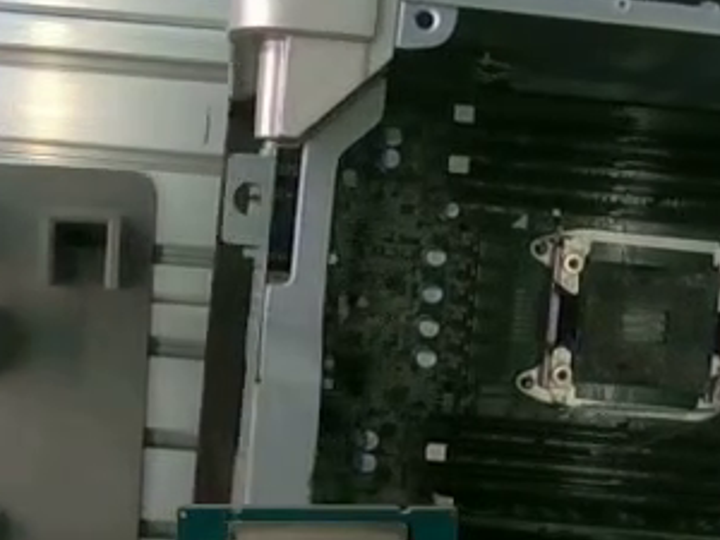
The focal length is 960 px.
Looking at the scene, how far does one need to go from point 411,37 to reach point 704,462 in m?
0.255

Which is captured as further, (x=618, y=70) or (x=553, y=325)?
(x=553, y=325)

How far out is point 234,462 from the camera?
390 mm

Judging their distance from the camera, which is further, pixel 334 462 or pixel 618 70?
pixel 334 462

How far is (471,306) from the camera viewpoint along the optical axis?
403 millimetres

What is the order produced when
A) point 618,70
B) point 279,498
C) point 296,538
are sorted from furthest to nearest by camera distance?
1. point 618,70
2. point 279,498
3. point 296,538

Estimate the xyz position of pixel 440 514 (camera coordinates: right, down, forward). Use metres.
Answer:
(0.013, 0.041, 0.162)

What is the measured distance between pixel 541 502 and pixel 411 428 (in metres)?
0.063

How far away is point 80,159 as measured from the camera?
0.398 m

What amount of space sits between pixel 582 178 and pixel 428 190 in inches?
2.52

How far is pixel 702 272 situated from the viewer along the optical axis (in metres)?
0.414

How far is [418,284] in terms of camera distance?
0.400 metres

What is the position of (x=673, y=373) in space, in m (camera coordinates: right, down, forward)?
(0.130, 0.043, 0.413)

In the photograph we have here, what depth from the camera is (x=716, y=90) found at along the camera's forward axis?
36.5 centimetres

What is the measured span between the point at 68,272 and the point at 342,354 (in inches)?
4.60

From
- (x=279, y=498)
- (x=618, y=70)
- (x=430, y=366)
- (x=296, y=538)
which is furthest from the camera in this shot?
(x=430, y=366)

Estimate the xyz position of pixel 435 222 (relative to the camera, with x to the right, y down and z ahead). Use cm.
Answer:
(3.1, -2.0, 40.1)

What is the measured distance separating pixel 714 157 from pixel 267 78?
238 mm

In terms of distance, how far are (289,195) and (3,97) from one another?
197mm

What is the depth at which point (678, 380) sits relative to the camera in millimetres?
413

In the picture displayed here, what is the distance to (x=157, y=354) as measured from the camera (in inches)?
15.91

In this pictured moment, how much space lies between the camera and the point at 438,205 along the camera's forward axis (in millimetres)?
401

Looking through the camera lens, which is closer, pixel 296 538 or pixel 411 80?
pixel 296 538
